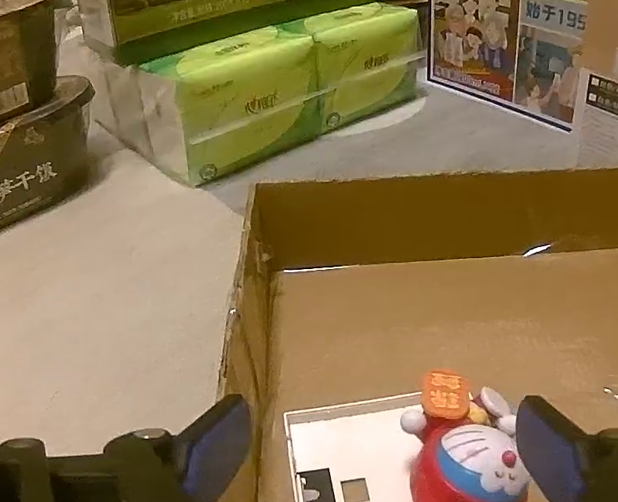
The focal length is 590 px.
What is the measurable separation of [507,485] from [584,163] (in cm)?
31.3

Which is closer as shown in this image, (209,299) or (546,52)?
(209,299)

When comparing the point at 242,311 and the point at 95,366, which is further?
the point at 95,366

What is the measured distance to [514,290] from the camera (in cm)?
32.3

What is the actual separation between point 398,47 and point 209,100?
20.0 cm

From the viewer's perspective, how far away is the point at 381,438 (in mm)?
247

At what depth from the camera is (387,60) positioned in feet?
1.691

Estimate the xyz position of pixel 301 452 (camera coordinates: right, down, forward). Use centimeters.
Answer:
(-0.5, 8.8, 24.6)

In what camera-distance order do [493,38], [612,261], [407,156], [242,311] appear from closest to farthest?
[242,311], [612,261], [407,156], [493,38]

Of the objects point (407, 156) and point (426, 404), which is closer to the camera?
point (426, 404)

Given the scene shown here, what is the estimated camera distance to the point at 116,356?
12.25 inches

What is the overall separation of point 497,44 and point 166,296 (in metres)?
0.386

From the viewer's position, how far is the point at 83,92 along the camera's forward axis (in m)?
0.447

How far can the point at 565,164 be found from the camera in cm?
44.3

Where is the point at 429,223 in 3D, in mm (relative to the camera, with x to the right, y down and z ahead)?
(69, -16, 332)

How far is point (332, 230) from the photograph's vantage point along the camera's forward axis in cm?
33.6

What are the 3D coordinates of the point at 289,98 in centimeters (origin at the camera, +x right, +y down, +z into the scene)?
(-1.7, -12.4, 46.6)

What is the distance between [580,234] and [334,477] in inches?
8.57

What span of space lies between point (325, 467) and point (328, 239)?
0.464 feet

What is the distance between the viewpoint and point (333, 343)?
0.303 metres

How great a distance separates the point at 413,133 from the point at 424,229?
0.195 m

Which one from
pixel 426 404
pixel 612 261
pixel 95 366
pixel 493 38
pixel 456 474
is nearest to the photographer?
pixel 456 474

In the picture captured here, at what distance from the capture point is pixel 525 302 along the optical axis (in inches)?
12.38
